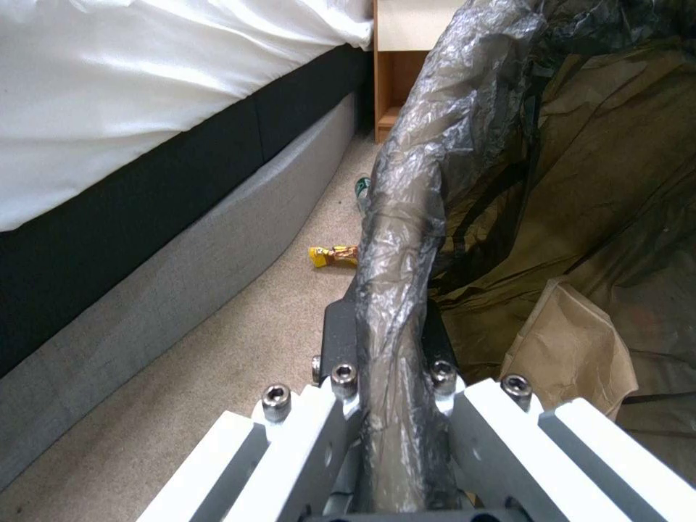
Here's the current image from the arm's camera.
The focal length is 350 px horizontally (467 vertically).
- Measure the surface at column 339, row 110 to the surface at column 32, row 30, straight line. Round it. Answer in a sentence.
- The distance separating the surface at column 339, row 110 and the surface at column 32, row 30 is roughly 87 cm.
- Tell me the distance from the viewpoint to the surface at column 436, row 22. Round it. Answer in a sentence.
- In this image, the depth of the surface at column 436, row 22 is roughly 110 cm.
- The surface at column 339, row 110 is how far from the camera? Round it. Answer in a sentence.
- Relative to the camera, the surface at column 339, row 110 sits at a depth of 115 cm.
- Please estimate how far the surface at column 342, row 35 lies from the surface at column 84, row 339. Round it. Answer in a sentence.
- The surface at column 342, row 35 and the surface at column 84, row 339 sit about 85 cm from each other.
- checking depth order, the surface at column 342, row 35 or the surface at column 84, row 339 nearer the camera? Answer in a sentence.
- Checking the surface at column 342, row 35 against the surface at column 84, row 339, the one with less depth is the surface at column 84, row 339.
